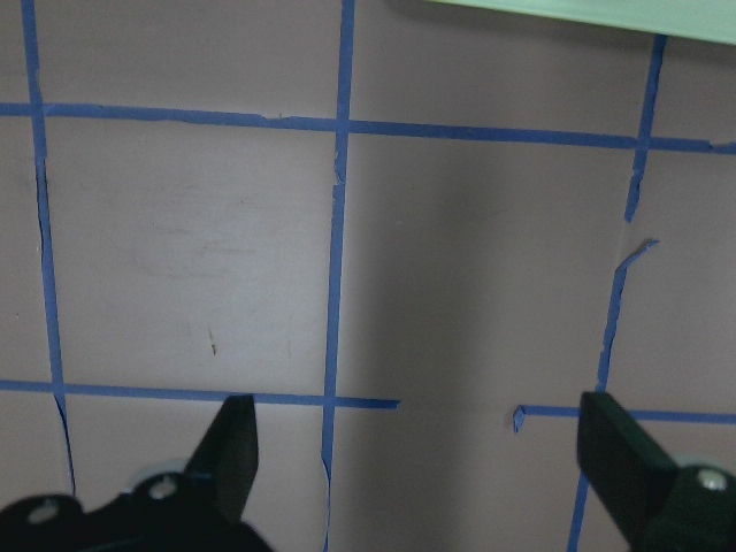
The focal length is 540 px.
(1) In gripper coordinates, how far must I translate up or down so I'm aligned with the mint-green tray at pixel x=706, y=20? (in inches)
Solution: Up: 6.8 in
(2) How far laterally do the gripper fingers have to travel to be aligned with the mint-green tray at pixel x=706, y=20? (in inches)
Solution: Right: 8.9 in
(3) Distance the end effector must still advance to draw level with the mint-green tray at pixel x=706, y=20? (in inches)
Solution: 11.1 in
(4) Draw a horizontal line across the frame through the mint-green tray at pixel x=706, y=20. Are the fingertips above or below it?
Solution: Below
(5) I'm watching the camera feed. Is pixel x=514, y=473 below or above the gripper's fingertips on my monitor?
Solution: Below
